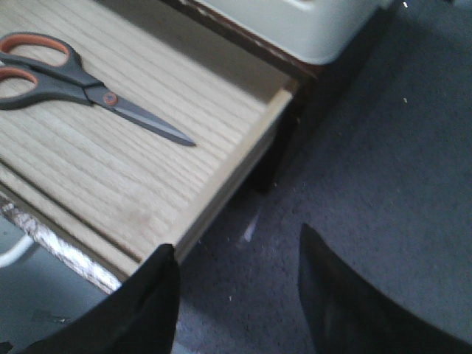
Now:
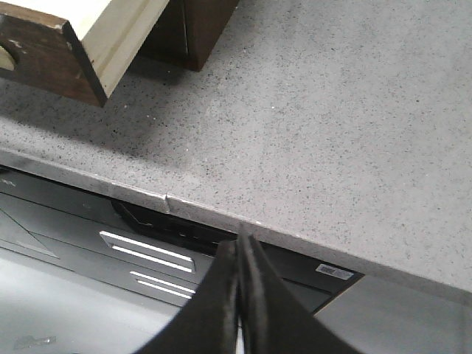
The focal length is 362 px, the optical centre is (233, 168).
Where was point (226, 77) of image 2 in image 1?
[293, 210]
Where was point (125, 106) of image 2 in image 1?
hidden
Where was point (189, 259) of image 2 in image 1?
hidden
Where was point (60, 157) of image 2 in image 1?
hidden
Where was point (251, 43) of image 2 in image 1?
[331, 169]
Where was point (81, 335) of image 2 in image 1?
hidden
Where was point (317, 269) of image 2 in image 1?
out of view
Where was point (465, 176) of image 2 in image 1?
out of view
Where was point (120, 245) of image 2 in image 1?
hidden
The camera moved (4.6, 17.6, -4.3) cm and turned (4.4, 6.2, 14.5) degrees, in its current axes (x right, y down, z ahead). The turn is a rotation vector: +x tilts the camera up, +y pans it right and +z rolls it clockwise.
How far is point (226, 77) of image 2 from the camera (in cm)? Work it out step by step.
Same point in image 1: (293, 210)
Lens distortion: small
With the camera's turn undone = (293, 210) rotated by (-4.4, -6.2, -14.5) degrees = (266, 226)
Disparity in y = 226 - 77 = 149 px
Pixels from centre = 226 - 168 = 58 px
Depth = (focal length * move down - pixels from centre * move ahead) / disparity = (362 * 17.6 - 58 * (-4.3)) / 149 = (6371.2 - (-249.4)) / 149 = 6620.6 / 149 = 44.4 cm
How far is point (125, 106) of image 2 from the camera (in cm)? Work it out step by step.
Same point in image 1: hidden, so can't triangulate
Estimated depth ≈ 41.6 cm
